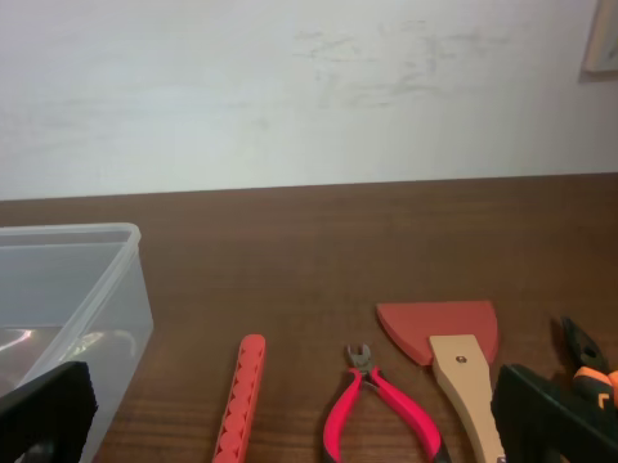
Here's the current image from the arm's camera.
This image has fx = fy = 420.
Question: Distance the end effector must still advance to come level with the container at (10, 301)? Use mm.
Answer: Something like 243 millimeters.

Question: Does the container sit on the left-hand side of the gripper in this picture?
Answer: Yes.

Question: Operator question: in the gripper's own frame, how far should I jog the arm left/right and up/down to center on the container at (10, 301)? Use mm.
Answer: Move the gripper 255 millimeters left and 145 millimeters down.

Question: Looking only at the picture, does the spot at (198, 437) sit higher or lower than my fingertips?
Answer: The spot at (198, 437) is lower in the picture.

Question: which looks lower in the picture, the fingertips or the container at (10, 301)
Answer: The fingertips are lower in the picture.

